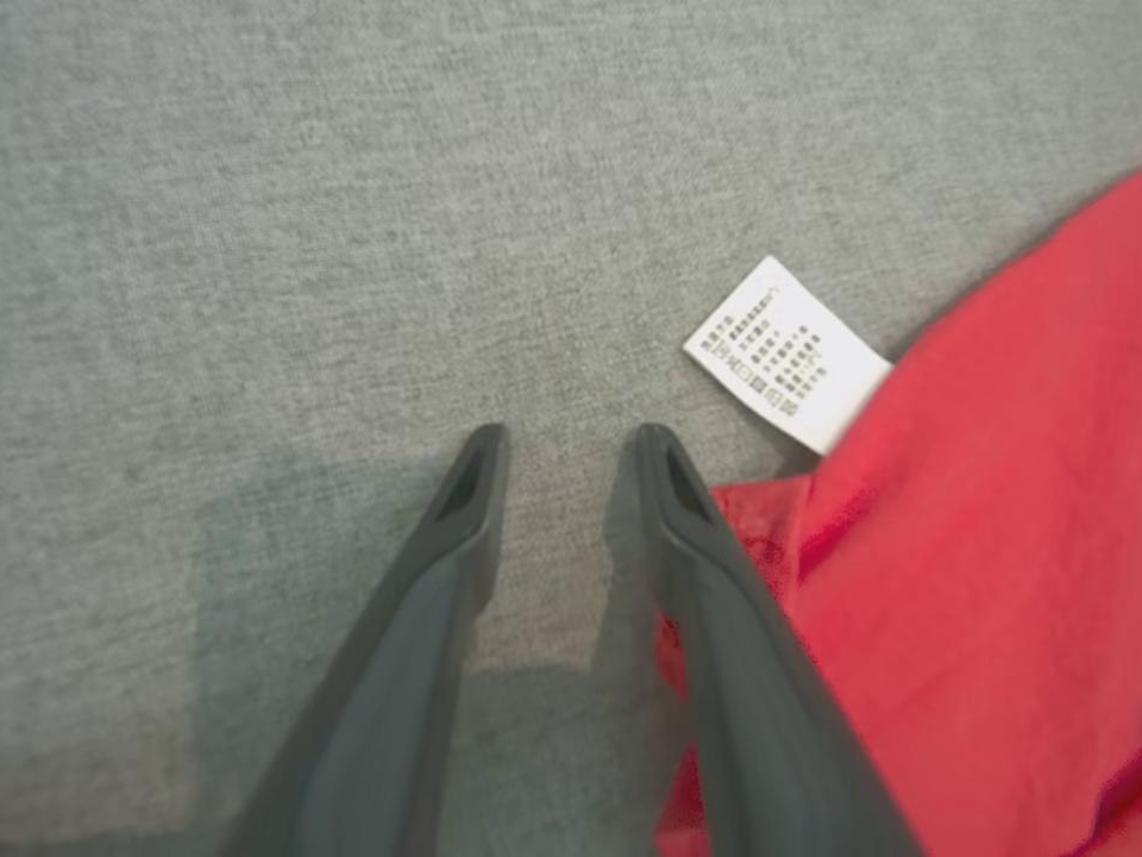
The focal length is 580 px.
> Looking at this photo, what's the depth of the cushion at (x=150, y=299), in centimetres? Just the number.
8.3
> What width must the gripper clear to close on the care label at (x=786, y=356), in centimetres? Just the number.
3.4
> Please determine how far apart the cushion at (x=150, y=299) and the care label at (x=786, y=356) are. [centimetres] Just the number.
10.5
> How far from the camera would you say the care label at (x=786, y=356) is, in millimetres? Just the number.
108
